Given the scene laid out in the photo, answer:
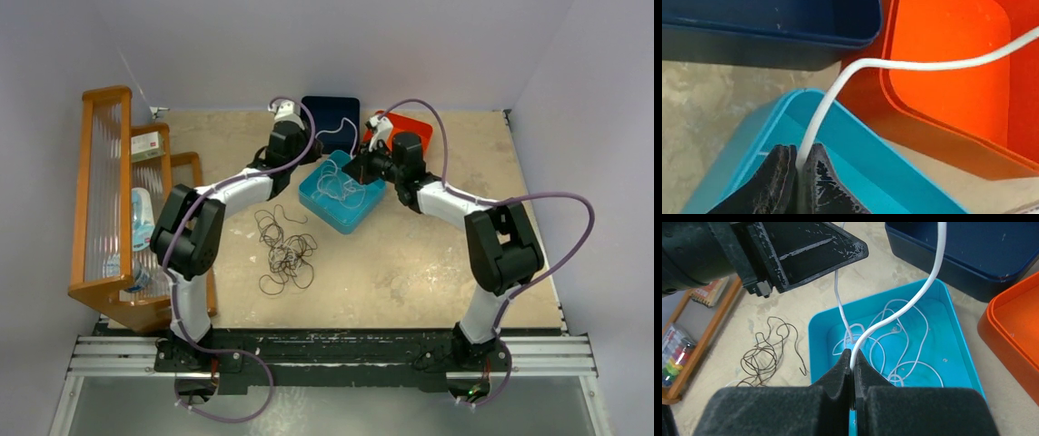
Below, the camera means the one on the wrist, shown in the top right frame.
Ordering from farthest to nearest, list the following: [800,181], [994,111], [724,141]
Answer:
[994,111]
[724,141]
[800,181]

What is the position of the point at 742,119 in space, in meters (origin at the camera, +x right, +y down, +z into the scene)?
(-0.068, 0.008, 0.279)

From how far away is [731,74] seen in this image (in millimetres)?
281

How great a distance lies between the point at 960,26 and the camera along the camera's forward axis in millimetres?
418

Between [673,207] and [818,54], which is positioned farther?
[818,54]

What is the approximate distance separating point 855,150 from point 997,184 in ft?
0.570

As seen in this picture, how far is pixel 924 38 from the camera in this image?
388 millimetres

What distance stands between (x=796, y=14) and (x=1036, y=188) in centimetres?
28.1

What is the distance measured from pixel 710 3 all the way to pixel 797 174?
19.5 centimetres

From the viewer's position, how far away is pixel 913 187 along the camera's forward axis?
0.973 ft

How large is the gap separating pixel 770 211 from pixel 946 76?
0.324 meters

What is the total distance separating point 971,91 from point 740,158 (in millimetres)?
250

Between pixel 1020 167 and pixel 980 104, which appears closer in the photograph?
pixel 1020 167

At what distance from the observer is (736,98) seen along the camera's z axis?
28.0 centimetres

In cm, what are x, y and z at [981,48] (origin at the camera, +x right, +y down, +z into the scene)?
(12.5, -5.6, 42.9)

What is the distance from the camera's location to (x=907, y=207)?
0.331 meters

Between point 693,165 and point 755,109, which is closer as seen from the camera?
point 693,165

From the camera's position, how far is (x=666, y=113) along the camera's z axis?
0.253 meters

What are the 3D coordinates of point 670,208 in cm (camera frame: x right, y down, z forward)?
(-10.0, 5.6, 24.4)

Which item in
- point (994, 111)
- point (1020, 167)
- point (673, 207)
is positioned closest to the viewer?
point (673, 207)

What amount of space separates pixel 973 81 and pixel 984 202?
10.6 cm

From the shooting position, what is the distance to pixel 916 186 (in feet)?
0.957

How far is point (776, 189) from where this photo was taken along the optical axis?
0.333 feet
